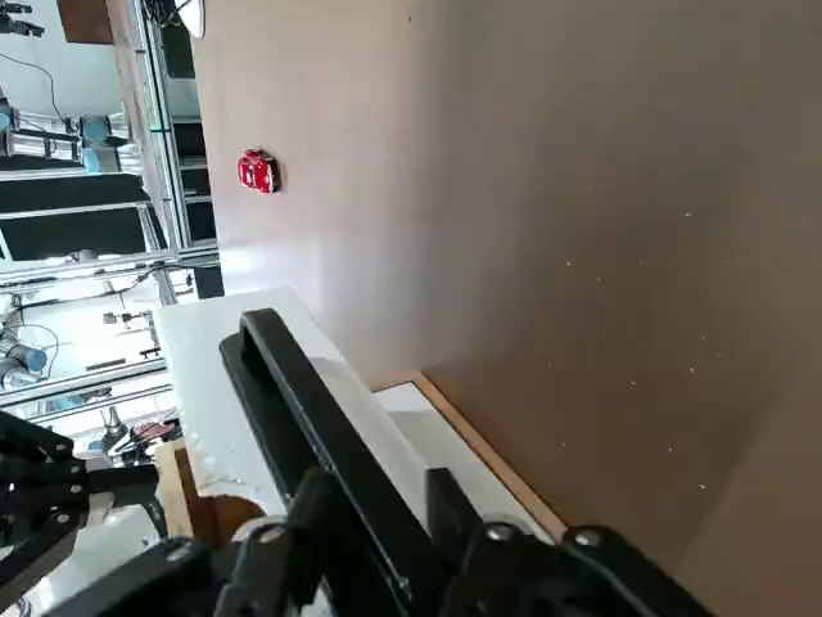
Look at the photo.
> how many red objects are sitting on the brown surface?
There is one red object on the brown surface.
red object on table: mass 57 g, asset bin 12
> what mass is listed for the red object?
The red object's mass is listed as 57 g.
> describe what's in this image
A sideways wrist-cam view of a brown tabletop with a small shiny red object on it, a white item with a black handle near the gripper, and metal framing and robot arms in a lab on the left.
> How far do I need to slide sideways to line up with the handle @ (328, 450)? Report lengths in mm.
Left 18 mm.
> In the camera on the hand, the handle @ (328, 450) is how much up or down from the gripper center line? Report lengths in mm.
Up 12 mm.
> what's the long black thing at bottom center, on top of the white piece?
It looks like a long black bar-shaped handle.
